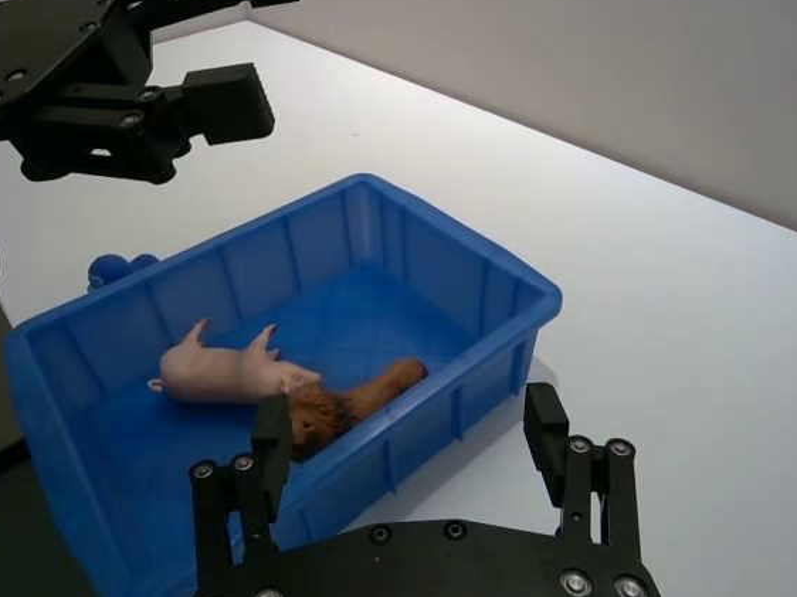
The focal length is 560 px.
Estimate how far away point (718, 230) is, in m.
0.441
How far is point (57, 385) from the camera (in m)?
0.293
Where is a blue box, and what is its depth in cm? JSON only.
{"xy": [368, 277], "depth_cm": 41.3}
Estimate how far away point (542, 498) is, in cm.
28.3
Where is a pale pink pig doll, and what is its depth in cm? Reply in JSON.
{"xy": [197, 372], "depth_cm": 31.9}
